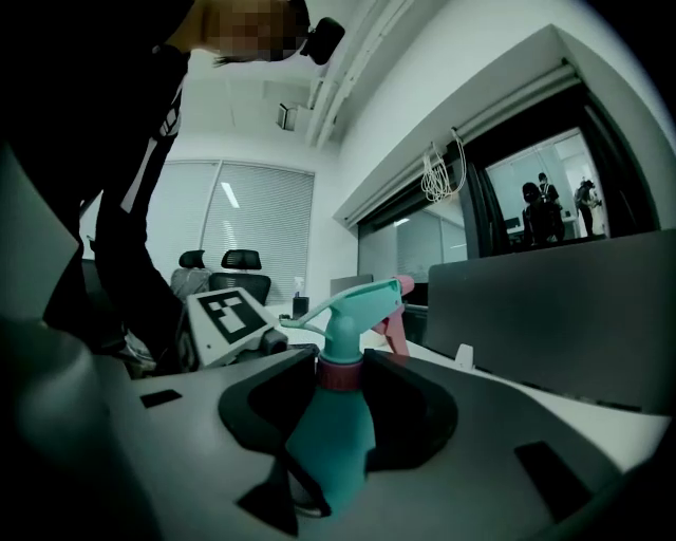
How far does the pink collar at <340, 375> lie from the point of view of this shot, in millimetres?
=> Roughly 87 millimetres
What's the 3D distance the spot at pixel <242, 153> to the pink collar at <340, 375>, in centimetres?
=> Roughly 238.5 centimetres
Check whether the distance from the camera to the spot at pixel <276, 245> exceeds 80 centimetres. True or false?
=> True
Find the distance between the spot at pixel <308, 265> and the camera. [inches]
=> Roughly 67.5 inches
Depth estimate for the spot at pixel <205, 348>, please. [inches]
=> Roughly 3.3 inches
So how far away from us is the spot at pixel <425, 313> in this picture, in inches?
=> Roughly 46.3 inches
